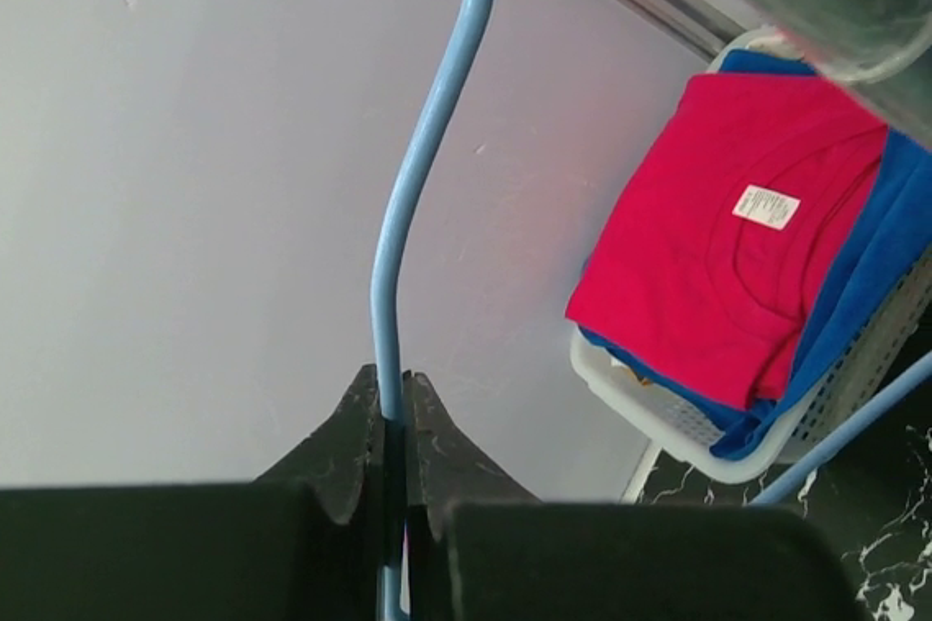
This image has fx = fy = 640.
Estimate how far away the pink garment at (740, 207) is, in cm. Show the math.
Physical size ≈ 25.2 cm
Edges: (663, 375), (801, 78)
Size in the image = sqrt((801 - 663)^2 + (375 - 78)^2) = 327 px
Depth = focal length * physical size / size in the image = 640 * 25.2 / 327 = 49.3 cm
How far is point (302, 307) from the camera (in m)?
0.57
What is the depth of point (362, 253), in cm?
57.0
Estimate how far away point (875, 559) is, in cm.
42.3
